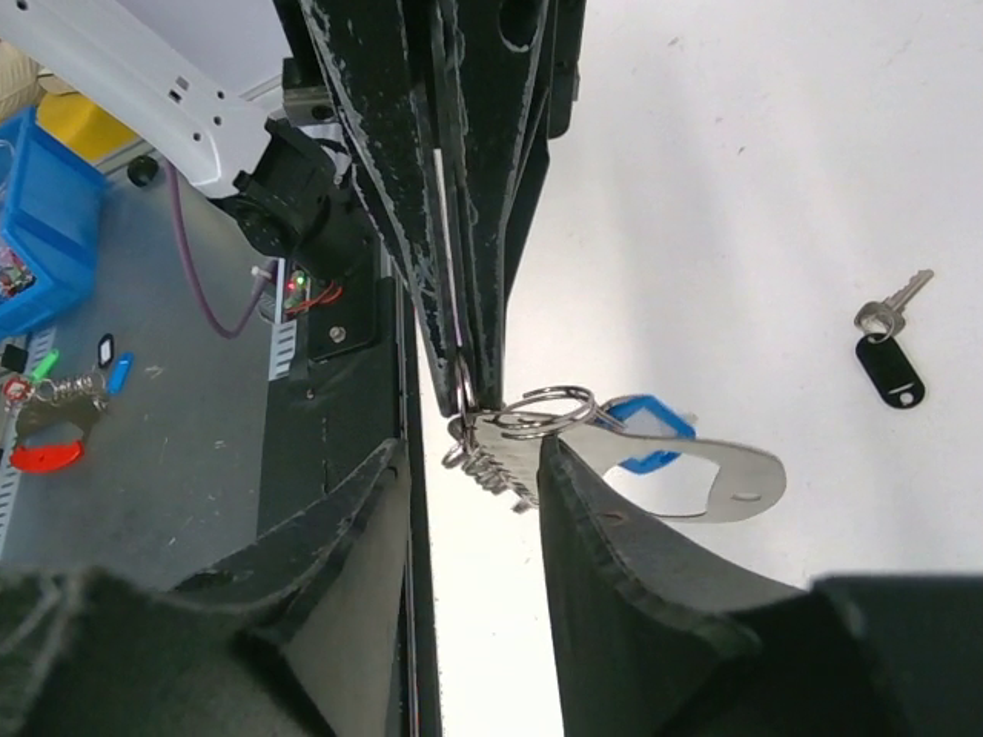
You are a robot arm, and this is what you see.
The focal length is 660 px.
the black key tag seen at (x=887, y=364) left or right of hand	right
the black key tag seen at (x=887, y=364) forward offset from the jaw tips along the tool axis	161 mm
